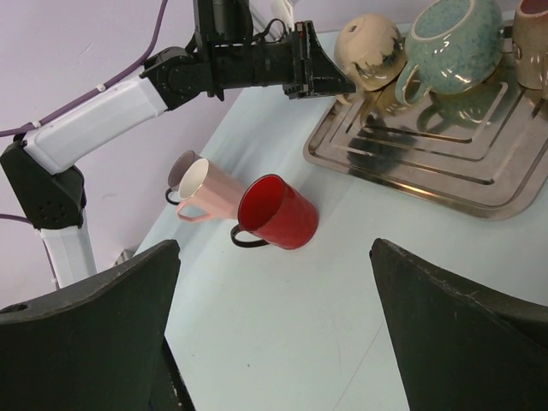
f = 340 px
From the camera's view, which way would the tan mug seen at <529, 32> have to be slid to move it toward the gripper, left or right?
Left.
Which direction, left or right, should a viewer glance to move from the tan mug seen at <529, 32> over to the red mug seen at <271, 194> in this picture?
Left.
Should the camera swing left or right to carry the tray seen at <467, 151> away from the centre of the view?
Left.
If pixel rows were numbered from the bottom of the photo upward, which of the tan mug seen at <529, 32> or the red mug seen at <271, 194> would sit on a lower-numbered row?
The red mug.
